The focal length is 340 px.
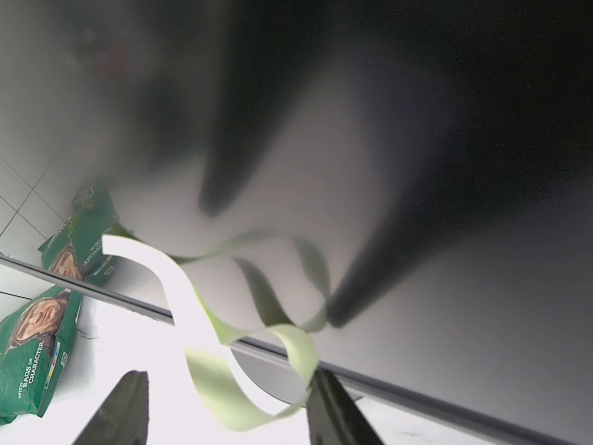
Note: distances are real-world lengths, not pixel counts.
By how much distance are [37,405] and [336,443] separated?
18.10 inches

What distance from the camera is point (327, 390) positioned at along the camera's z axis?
9.1 cm

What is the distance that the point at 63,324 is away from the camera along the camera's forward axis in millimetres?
437

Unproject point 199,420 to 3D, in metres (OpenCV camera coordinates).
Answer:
(-0.102, 0.187, 0.354)

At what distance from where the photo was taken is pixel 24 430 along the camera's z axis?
0.44m

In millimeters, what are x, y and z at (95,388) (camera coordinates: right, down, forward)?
(-260, 200, 419)

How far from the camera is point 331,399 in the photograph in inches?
3.47

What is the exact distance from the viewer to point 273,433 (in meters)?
0.32

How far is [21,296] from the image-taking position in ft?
1.86

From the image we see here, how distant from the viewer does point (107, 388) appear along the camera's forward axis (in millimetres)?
412

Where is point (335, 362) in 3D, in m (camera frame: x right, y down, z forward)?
(0.012, 0.047, 0.134)

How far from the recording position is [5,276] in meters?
0.53

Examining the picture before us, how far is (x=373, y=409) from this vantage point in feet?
0.99
